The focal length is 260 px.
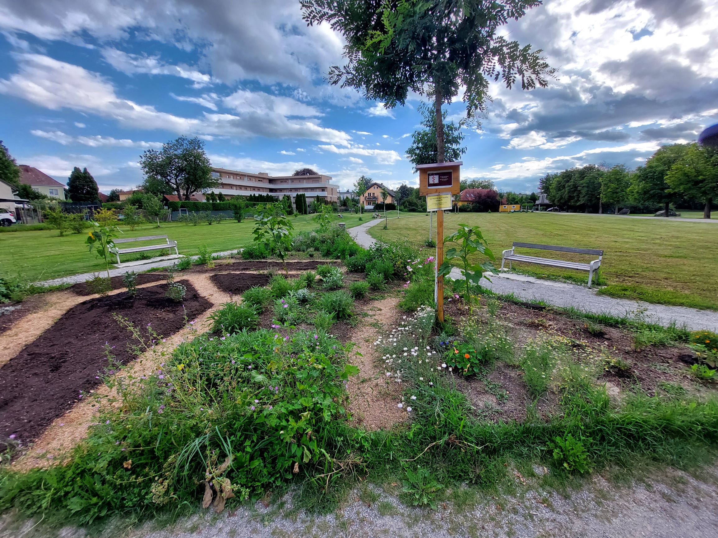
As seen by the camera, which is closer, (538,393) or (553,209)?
(538,393)

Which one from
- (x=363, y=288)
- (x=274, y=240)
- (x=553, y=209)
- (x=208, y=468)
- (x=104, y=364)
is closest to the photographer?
(x=208, y=468)

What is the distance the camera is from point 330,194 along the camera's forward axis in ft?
227

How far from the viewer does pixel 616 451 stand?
183cm

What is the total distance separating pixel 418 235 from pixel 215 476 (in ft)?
50.2

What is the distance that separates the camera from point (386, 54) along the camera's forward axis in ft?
10.1

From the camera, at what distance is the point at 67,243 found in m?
13.2

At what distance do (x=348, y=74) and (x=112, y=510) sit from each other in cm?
482

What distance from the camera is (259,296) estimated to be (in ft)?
14.2

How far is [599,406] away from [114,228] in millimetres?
9213

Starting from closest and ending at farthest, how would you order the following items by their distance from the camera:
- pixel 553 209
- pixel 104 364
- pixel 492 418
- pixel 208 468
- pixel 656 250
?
pixel 208 468 → pixel 492 418 → pixel 104 364 → pixel 656 250 → pixel 553 209

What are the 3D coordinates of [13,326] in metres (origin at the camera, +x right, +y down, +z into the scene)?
(-5.12, 0.86, 3.89)

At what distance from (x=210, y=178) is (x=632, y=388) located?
53.8m

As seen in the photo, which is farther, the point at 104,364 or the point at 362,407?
the point at 104,364

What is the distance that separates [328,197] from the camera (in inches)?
2682

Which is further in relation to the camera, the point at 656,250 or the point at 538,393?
the point at 656,250

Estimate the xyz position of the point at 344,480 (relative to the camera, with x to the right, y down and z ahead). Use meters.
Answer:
(-0.10, 1.39, 1.72)

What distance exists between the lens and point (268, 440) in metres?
1.80

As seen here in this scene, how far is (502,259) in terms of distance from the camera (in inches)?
301

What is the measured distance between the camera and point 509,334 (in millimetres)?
3482

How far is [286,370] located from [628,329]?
4588 mm

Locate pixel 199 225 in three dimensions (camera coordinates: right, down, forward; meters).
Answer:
(-15.84, -4.30, 25.98)

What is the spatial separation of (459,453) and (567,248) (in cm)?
668
